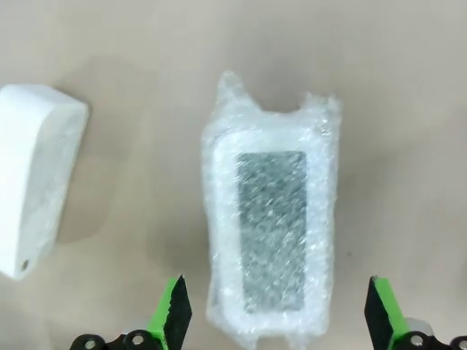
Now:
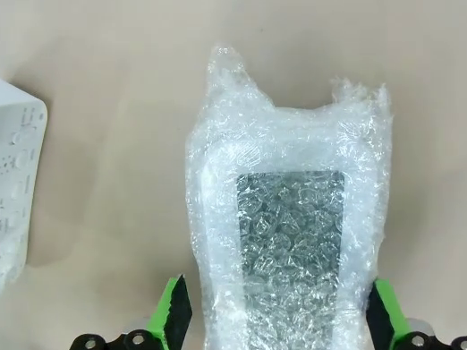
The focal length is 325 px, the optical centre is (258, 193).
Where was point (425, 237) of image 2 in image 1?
[376, 210]
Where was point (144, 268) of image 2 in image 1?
[159, 236]
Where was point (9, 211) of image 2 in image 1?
[52, 192]
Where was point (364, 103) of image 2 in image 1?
[319, 107]
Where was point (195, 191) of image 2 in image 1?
[208, 165]
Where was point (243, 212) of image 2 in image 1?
[240, 178]
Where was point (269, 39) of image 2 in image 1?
[256, 65]
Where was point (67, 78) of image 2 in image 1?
[104, 88]
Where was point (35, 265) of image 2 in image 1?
[63, 240]
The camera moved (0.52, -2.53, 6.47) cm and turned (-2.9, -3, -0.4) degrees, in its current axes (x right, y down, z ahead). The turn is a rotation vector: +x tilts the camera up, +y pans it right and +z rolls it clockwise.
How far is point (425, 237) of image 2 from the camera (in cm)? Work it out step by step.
Match in image 1: (376, 210)
Lens distortion: too large to triangulate
Estimated depth: about 18.0 cm
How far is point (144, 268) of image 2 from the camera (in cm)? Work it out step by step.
Match in image 1: (159, 236)
Lens distortion: too large to triangulate
Estimated depth: about 19.1 cm
